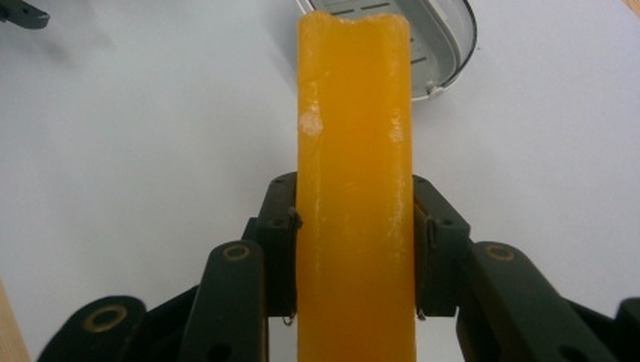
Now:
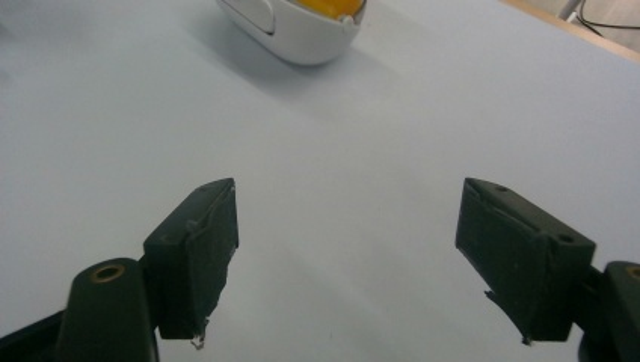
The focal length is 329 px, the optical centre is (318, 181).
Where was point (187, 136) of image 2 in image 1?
[261, 159]
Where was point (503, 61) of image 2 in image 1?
[620, 136]
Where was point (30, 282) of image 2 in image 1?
[126, 270]
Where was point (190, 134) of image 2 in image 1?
[264, 158]
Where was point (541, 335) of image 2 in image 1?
on the gripper
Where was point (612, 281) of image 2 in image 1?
on the gripper
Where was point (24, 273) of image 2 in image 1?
[122, 261]
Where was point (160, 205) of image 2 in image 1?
[228, 227]
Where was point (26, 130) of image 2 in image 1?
[122, 116]
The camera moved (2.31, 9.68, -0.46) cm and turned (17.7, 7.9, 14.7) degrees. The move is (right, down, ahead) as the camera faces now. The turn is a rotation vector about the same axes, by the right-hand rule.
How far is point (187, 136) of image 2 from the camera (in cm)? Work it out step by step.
In image 1: (261, 159)
Lens distortion: small
Without the rotation = (261, 159) rotated by (-17.7, -7.9, -14.7) degrees = (220, 285)
Shift in y = 285 − 136 = 149 px
Pixels from centre = 285 − 181 = 104 px
Depth = (focal length × move down − pixels from centre × move ahead) / shift = (329 × 9.68 − 104 × (-0.46)) / 149 = (3184.72 − (-47.84)) / 149 = 3232.56 / 149 = 21.7 cm
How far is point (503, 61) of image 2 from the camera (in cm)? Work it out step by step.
In image 1: (620, 136)
Lens distortion: small
Without the rotation = (620, 136) rotated by (-17.7, -7.9, -14.7) degrees = (534, 176)
Shift in y = 176 − 61 = 115 px
Pixels from centre = 176 − 181 = -5 px
Depth = (focal length × move down − pixels from centre × move ahead) / shift = (329 × 9.68 − (-5) × (-0.46)) / 115 = (3184.72 − 2.3) / 115 = 3182.42 / 115 = 27.7 cm
